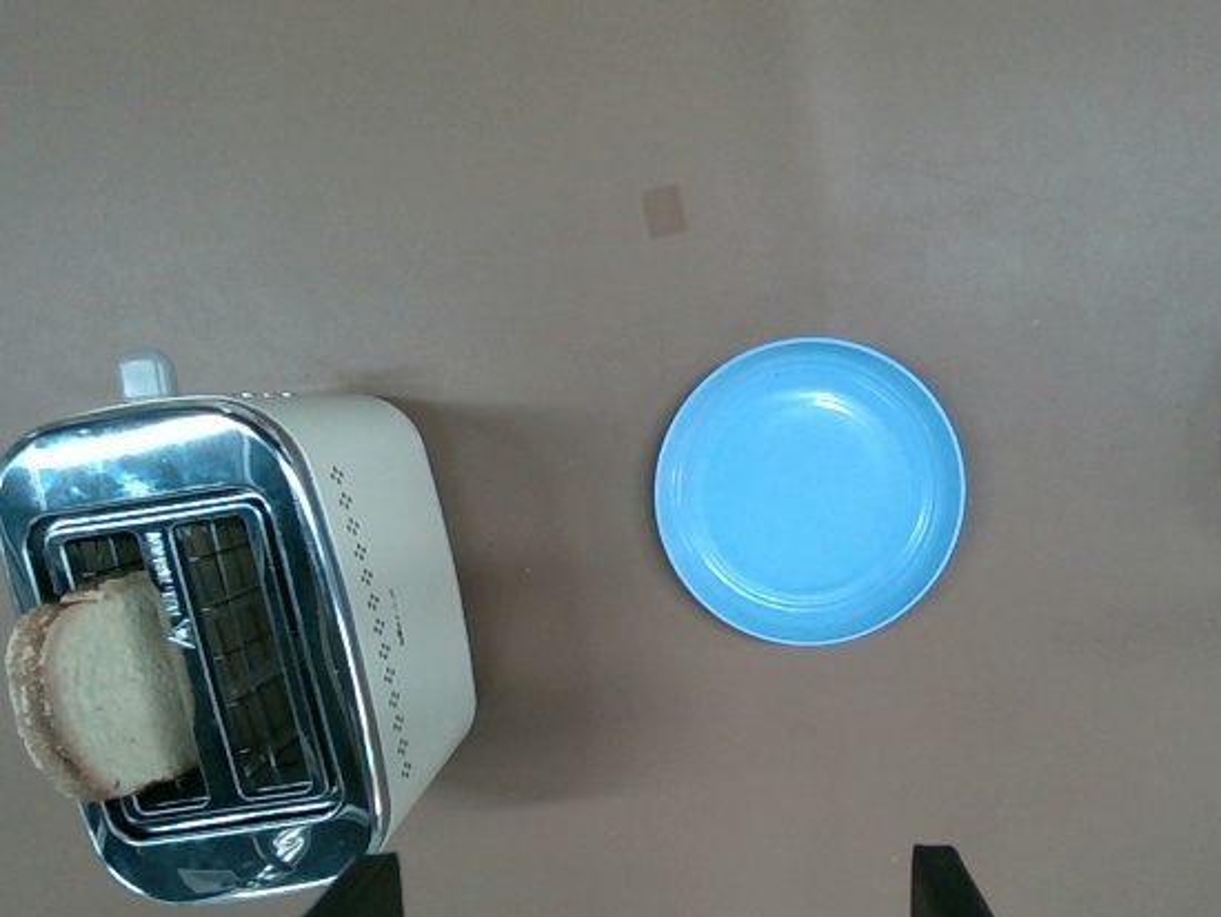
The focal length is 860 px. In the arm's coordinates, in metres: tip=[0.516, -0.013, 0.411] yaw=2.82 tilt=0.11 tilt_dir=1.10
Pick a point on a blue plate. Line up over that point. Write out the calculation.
Blue plate: pixel (811, 476)
Spot straight below the gripper: (711, 516)
Offset right in the picture ≈ 0.065 m
Offset up in the picture ≈ 0.025 m
Picture right, in the arm's axes = (cos(yaw), sin(yaw)) = (cos(2.82), sin(2.82)) = (-0.949, 0.316)
Picture up, in the arm's axes = (-sin(yaw), cos(yaw)) = (-0.316, -0.949)
Move = offset right · picture right + offset up · picture up = 0.065 · (-0.949, 0.316) + 0.025 · (-0.316, -0.949) = (-0.070, -0.003) m
Target = tip + move = (0.516, -0.013) + (-0.070, -0.003) = (0.446, -0.016) m
Distance to move = √((-0.070)² + (-0.003)²) = 0.070 m
Already lined up (within 0.02 m)? 0.070 ≥ 0.02, so no
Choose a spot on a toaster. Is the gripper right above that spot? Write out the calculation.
Toaster: pixel (278, 516)
Spot straight below the gripper: (711, 516)
Offset right in the picture ≈ -0.194 m
Offset up in the picture ≈ 0.033 m
Picture right, in the arm's axes = (cos(yaw), sin(yaw)) = (cos(2.82), sin(2.82)) = (-0.949, 0.316)
Picture up, in the arm's axes = (-sin(yaw), cos(yaw)) = (-0.316, -0.949)
Move = offset right · picture right + offset up · picture up = -0.194 · (-0.949, 0.316) + 0.033 · (-0.316, -0.949) = (0.174, -0.093) m
Target = tip + move = (0.516, -0.013) + (0.174, -0.093) = (0.690, -0.106) m
Distance to move = √(0.174² + (-0.093)²) = 0.197 m
Lined up (within 0.02 m)? 0.197 ≥ 0.02, so no
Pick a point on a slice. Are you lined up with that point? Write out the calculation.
Slice: pixel (101, 687)
Spot straight below the gripper: (711, 516)
Offset right in the picture ≈ -0.274 m
Offset up in the picture ≈ -0.039 m
Picture right, in the arm's axes = (cos(yaw), sin(yaw)) = (cos(2.82), sin(2.82)) = (-0.949, 0.316)
Picture up, in the arm's axes = (-sin(yaw), cos(yaw)) = (-0.316, -0.949)
Move = offset right · picture right + offset up · picture up = -0.274 · (-0.949, 0.316) + (-0.039) · (-0.316, -0.949) = (0.272, -0.050) m
Target = tip + move = (0.516, -0.013) + (0.272, -0.050) = (0.788, -0.063) m
Distance to move = √(0.272² + (-0.050)²) = 0.277 m
Lined up (within 0.02 m)? 0.277 ≥ 0.02, so no
